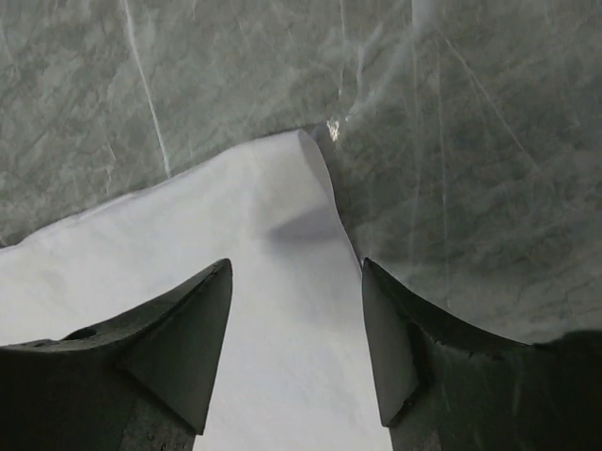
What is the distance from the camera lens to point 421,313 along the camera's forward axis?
0.090 metres

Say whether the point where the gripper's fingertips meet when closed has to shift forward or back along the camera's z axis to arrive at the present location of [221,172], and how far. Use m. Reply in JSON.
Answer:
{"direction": "forward", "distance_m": 0.020}

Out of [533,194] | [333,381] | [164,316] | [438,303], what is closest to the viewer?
[164,316]

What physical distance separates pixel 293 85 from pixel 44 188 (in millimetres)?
161

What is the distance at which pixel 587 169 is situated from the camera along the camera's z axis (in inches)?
4.93

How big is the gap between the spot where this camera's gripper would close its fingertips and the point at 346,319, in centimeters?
4.4

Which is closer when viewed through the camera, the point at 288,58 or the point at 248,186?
the point at 288,58

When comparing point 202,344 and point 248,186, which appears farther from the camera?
point 248,186

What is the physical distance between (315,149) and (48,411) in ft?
0.403

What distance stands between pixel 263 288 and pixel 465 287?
0.303ft

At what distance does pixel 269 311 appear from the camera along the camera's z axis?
7.36 inches

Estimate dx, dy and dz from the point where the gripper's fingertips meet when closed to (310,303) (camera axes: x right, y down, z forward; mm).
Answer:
(7, 20, 29)

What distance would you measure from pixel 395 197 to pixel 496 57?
0.059 metres

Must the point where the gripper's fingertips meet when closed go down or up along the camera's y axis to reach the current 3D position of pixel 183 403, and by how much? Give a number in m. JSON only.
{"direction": "down", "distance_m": 0.027}

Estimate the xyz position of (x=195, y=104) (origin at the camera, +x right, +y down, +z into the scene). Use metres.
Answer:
(-0.050, -0.052, 0.162)

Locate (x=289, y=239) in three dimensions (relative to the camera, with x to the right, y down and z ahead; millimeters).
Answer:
(-9, 7, 170)

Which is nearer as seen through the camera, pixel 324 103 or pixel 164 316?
pixel 164 316

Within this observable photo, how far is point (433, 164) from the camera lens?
14.0 centimetres

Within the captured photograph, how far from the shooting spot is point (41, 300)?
242 mm

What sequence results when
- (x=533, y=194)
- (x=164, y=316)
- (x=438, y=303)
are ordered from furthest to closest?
(x=438, y=303)
(x=533, y=194)
(x=164, y=316)

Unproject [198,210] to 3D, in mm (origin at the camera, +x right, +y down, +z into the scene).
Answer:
(-54, -6, 180)

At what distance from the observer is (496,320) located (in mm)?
152

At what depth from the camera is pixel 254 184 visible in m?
0.166

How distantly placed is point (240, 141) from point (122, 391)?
118mm

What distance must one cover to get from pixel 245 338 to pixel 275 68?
13.5cm

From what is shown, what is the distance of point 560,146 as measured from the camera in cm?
12.6

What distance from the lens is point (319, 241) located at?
166mm
